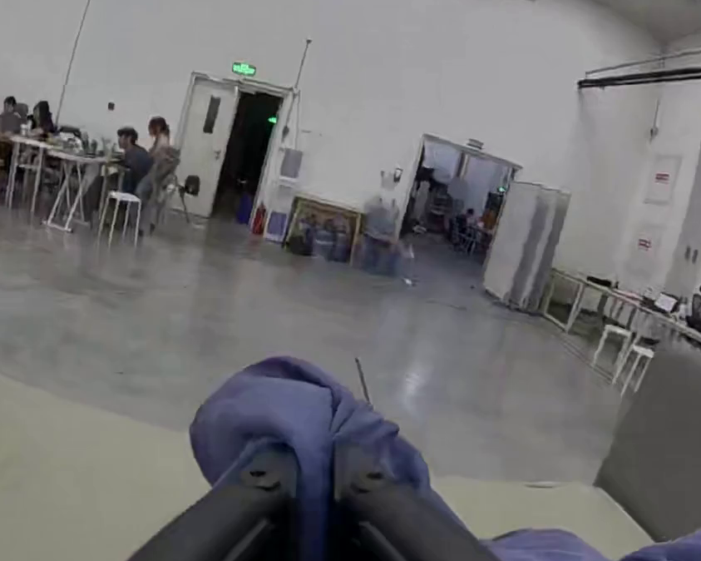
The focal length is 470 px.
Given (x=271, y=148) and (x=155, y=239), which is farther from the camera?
(x=271, y=148)

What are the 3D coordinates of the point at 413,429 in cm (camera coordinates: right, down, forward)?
(34.7, 80.8, 248.4)

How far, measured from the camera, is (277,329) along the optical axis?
11.224 feet

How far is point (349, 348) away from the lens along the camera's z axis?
3.471 meters

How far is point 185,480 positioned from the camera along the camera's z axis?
897 millimetres

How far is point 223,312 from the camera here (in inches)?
134.12

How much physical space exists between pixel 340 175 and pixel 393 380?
443.3 centimetres

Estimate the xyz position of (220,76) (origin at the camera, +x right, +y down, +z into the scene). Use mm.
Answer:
(-1877, -2975, 6278)

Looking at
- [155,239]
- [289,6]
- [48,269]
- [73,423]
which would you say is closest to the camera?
[73,423]

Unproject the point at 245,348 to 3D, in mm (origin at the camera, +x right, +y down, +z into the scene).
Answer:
(-658, 434, 2919)

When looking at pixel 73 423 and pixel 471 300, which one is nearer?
pixel 73 423

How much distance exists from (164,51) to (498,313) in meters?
6.099

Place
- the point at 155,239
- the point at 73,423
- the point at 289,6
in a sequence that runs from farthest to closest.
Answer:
the point at 289,6 > the point at 155,239 > the point at 73,423

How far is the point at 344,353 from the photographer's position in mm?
3360

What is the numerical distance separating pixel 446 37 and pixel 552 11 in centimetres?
206.9

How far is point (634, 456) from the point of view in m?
1.188

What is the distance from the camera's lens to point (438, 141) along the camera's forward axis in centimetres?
700.7

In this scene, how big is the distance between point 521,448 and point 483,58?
20.450 feet

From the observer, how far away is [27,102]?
5821mm

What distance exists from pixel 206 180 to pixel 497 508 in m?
6.416

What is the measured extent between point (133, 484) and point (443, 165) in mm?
7841

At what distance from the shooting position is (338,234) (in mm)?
6530

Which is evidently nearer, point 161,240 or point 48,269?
point 48,269
